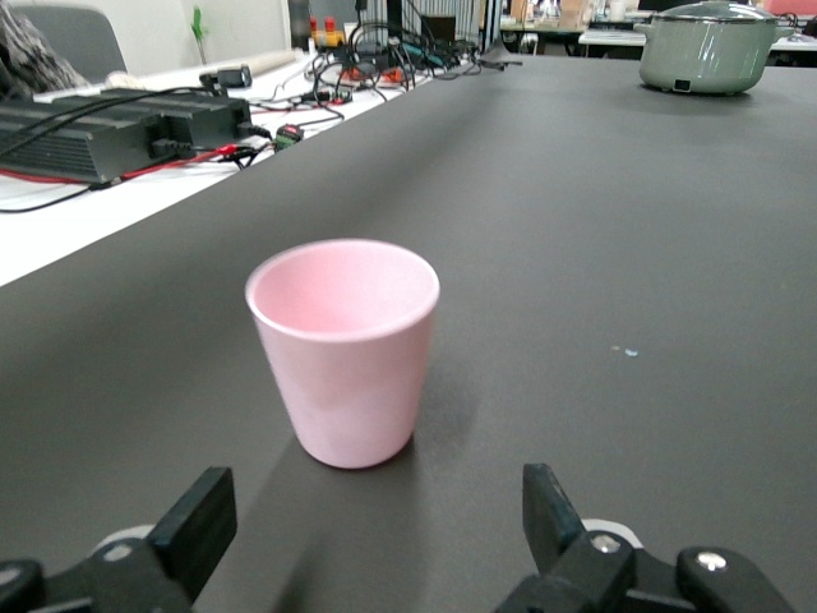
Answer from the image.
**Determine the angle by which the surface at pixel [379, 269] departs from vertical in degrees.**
10

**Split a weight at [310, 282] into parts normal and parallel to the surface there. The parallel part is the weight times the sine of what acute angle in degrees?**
81

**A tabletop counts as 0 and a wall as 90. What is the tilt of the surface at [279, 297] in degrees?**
77

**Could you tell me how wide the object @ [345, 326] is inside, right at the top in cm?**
7

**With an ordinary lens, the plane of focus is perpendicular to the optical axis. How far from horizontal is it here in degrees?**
57

